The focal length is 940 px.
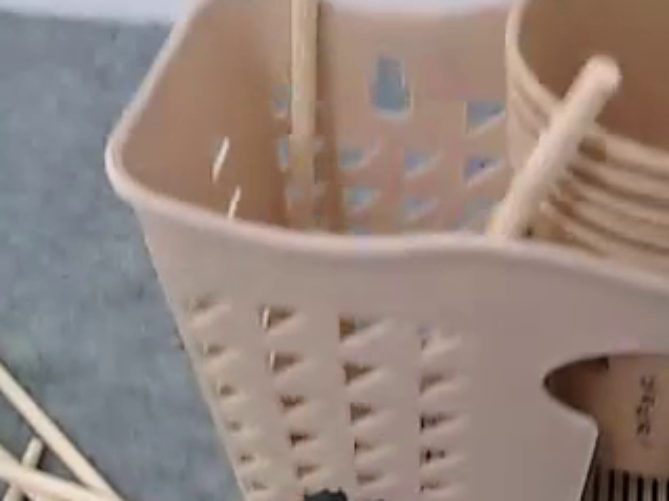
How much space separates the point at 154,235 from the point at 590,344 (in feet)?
0.266

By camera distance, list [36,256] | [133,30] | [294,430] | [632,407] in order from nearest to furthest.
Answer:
[632,407] → [294,430] → [36,256] → [133,30]

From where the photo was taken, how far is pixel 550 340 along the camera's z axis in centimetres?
17.0

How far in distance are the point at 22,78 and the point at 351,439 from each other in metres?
0.314

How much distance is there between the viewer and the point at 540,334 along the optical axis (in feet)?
0.555

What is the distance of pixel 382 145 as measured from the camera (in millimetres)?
237

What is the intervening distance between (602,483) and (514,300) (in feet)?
0.277

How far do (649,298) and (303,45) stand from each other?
10.3cm

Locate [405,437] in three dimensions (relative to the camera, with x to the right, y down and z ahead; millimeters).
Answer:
(16, 42, 210)

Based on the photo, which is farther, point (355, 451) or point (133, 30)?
point (133, 30)

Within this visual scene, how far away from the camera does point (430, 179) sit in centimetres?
24.2

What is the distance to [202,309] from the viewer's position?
189 millimetres

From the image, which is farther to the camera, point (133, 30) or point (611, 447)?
point (133, 30)

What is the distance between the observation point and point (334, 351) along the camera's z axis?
18.8 centimetres

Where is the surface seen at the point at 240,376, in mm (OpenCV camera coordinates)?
(-20, 27, 205)

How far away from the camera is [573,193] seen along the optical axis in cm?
16.2

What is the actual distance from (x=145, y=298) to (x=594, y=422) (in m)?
0.211

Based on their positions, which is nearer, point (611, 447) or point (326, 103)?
point (611, 447)

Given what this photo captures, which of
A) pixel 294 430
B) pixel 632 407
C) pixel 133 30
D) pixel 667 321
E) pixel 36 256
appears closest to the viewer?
pixel 667 321

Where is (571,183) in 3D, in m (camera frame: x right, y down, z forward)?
(0.041, -0.012, 0.161)

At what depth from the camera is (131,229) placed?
1.283 ft

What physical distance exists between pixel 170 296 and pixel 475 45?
0.281ft

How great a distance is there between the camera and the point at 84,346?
35.0cm
